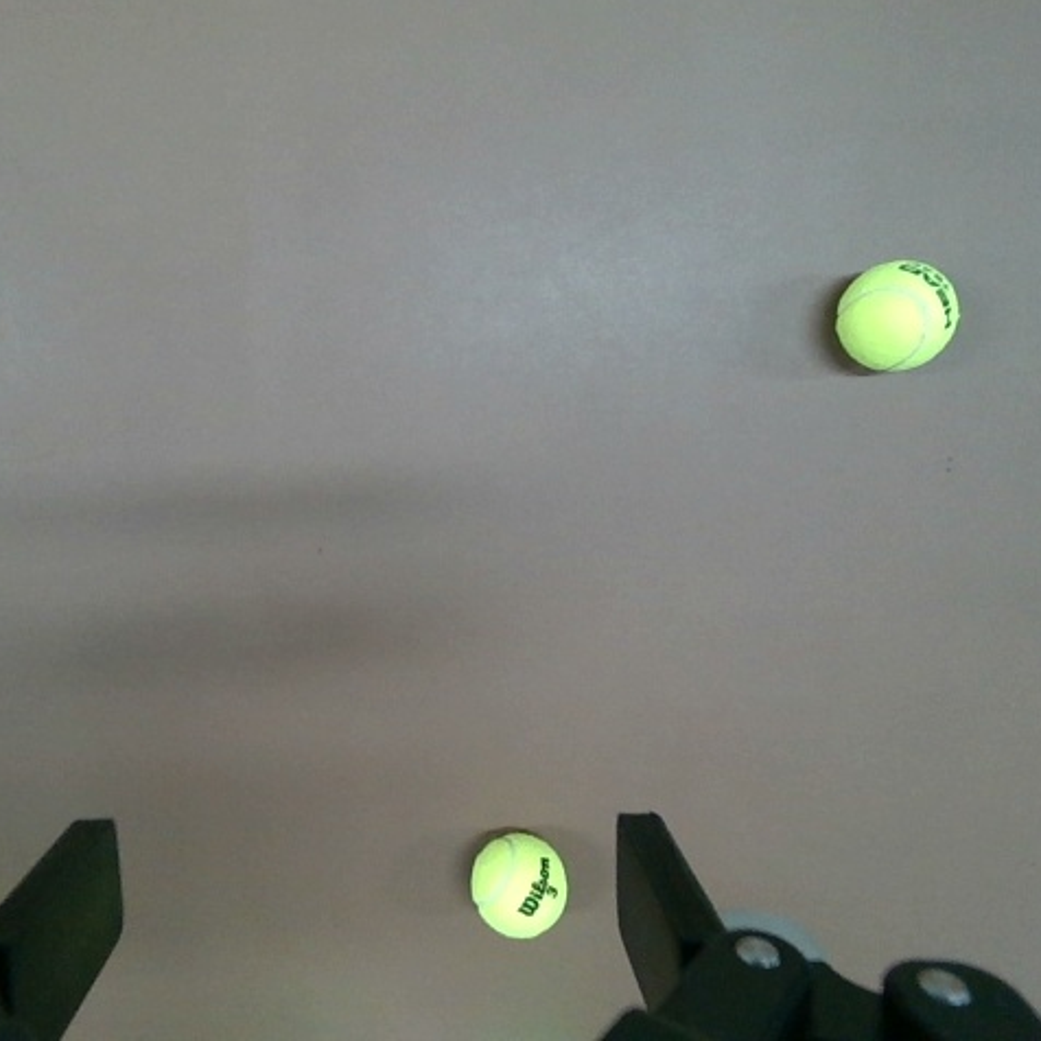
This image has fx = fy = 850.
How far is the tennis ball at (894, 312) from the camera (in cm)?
50.7
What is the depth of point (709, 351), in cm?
55.1
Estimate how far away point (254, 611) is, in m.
0.602
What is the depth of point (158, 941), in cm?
66.0
